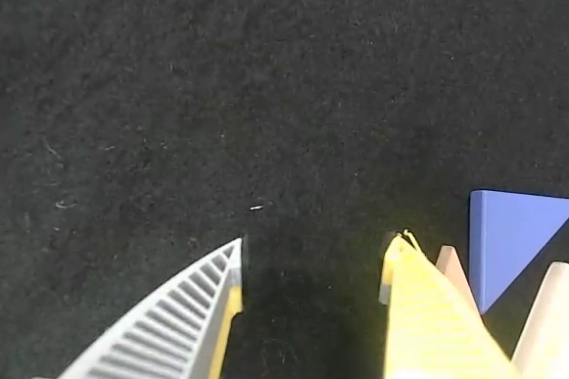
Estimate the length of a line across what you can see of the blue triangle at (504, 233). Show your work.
Real span ≈ 3.2 cm
Endpoints: (469, 203), (533, 259)
Apparent span = √((533 − 469)² + (259 − 203)²) = 85 px
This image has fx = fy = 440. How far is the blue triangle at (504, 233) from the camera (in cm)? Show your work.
Depth = focal length × real span ÷ apparent span = 440 × 3.2 ÷ 85 = 16.6 cm
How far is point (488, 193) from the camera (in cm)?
17.1
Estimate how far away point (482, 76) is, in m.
0.183
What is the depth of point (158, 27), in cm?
15.6
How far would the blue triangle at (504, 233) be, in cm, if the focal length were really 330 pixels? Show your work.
Depth = focal length × real span ÷ apparent span = 330 × 3.2 ÷ 85 = 12.4 cm
